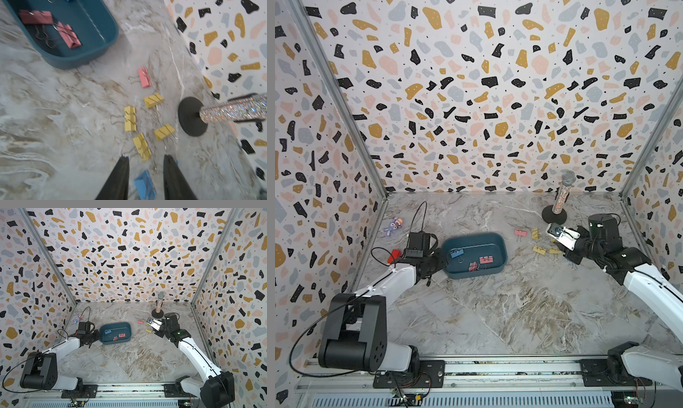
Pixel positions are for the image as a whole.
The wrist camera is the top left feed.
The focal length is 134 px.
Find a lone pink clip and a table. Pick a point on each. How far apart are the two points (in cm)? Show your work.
Lone pink clip: at (144, 76), depth ≈ 35.6 cm
Table: at (20, 132), depth ≈ 22.1 cm
Difference across the image ≈ 22.4 cm
Depth difference = 35.6 - 22.1 = 13.5 cm
Straight-line distance = √(difference across the image² + depth difference²) = √(22.4² + 13.5²) = 26.2 cm
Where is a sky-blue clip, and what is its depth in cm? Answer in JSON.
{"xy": [144, 186], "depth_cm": 26.6}
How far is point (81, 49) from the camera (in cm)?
31.1
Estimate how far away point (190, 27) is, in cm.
51.4
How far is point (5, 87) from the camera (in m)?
0.229
